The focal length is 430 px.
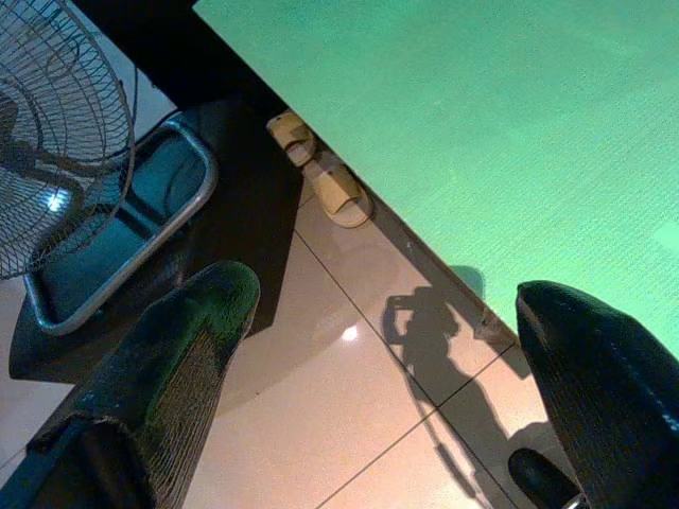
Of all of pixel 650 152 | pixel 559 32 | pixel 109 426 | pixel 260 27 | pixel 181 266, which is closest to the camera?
pixel 109 426

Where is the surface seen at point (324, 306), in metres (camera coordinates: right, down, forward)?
(-0.042, 0.101, 0.860)

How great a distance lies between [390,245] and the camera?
86.3 cm

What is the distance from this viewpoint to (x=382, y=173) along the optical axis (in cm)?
30.5

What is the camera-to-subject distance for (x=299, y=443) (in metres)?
0.79

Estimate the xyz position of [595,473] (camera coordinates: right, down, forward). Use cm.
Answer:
(4.3, 3.7, 7.3)

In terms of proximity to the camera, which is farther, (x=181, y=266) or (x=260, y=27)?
(x=181, y=266)

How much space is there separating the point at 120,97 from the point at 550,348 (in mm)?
575

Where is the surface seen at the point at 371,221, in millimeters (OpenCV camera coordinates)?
(54, -73, 892)

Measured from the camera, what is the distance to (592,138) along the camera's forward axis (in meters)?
0.27

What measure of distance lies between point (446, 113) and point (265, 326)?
658mm

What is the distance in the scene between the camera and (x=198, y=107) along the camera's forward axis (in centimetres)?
74.3

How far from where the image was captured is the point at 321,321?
0.85m

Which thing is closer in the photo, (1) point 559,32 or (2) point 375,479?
(1) point 559,32

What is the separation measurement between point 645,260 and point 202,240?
1.880 feet

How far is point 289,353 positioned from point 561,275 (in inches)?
26.42

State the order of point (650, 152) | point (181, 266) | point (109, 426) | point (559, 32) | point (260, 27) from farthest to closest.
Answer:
point (181, 266) → point (260, 27) → point (559, 32) → point (650, 152) → point (109, 426)

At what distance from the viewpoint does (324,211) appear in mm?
930

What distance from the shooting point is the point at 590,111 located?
278 millimetres

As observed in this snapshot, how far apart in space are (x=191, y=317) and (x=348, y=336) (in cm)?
76.8

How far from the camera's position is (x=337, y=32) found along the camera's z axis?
1.209ft

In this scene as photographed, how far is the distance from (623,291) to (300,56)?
30.1cm

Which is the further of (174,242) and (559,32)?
(174,242)
